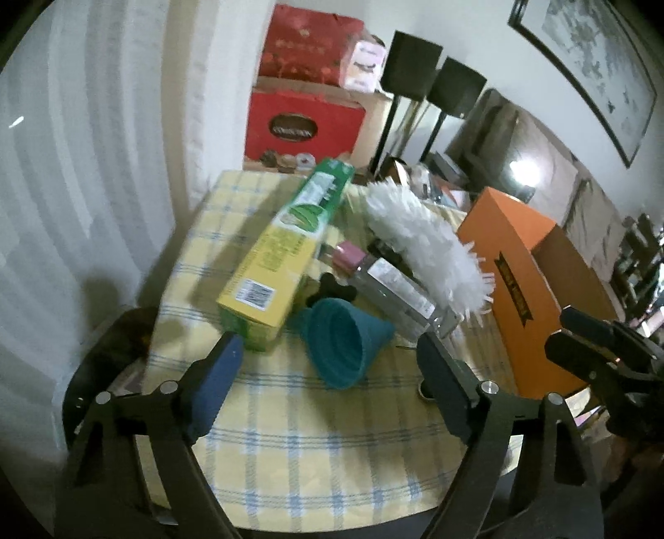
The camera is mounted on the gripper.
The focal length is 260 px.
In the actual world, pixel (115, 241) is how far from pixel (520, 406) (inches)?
They're about 18.2 inches apart.

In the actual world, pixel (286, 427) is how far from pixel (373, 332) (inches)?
They're about 3.7 inches apart.

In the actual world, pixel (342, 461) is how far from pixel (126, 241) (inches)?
They're about 16.2 inches apart.

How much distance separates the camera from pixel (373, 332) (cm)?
About 16.9 centimeters from the camera.

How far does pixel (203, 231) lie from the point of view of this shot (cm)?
That's 25.1 centimeters.

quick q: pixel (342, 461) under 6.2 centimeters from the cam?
No

